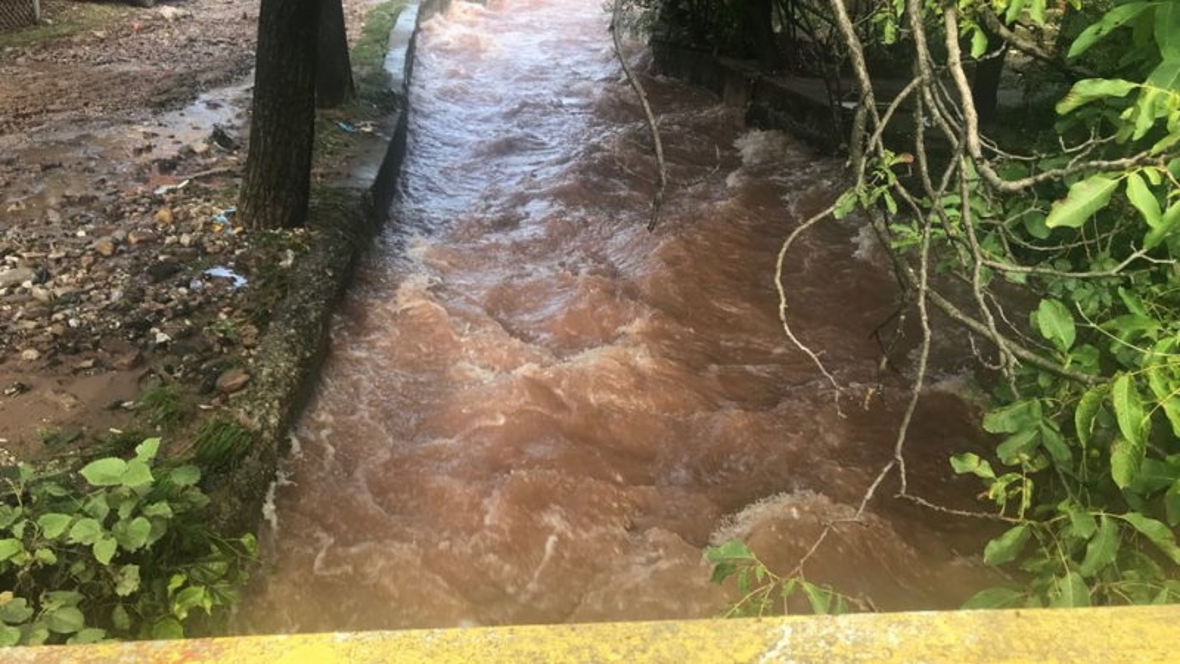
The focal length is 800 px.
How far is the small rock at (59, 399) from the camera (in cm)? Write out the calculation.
Opposite edges: (42, 393), (79, 406)
Actual span ≈ 18.4 cm
Span in pixels = √((79 - 42)² + (406 - 393)²) = 39 px
Distance = focal length × actual span / span in pixels = 800 × 18.4 / 39 = 377.4 cm
